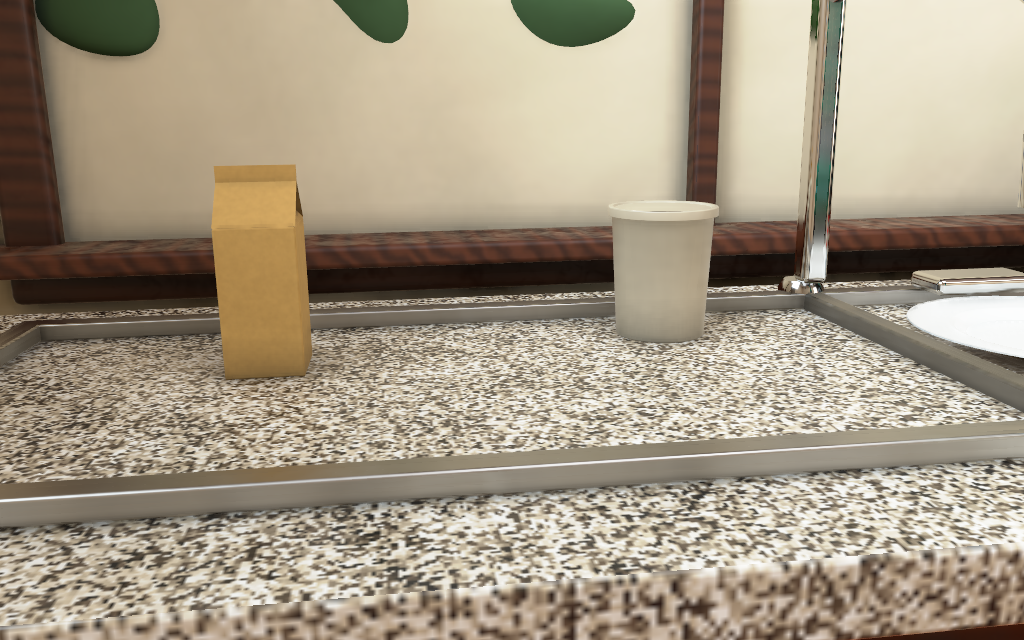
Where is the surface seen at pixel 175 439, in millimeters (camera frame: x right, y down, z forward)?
(-237, 84, 608)

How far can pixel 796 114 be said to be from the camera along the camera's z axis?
1253 millimetres

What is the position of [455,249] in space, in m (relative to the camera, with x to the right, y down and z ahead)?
(-0.073, -0.091, 1.110)

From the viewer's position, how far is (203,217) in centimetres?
117.4

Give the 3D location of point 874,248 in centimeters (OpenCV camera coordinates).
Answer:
(49.9, -9.8, 118.9)

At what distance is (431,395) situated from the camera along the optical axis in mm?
696

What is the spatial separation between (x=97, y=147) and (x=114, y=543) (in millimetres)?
829

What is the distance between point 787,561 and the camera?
0.435 m

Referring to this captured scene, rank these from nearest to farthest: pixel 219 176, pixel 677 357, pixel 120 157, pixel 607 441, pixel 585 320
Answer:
pixel 607 441 → pixel 219 176 → pixel 677 357 → pixel 585 320 → pixel 120 157

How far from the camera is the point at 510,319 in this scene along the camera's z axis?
0.939 m

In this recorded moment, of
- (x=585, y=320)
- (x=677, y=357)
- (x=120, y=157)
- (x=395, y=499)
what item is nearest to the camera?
(x=395, y=499)

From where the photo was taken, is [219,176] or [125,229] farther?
[125,229]

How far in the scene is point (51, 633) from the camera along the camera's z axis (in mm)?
389

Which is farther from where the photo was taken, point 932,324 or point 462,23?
point 462,23

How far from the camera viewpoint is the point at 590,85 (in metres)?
1.203

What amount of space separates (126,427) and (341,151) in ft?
2.065

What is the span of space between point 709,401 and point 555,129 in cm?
63.8

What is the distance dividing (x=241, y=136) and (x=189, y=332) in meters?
0.369

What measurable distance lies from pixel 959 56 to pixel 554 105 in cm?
60.6

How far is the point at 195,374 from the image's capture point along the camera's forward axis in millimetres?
761

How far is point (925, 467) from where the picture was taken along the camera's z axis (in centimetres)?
54.5

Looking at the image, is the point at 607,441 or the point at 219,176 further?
the point at 219,176

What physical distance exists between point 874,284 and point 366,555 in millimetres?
879
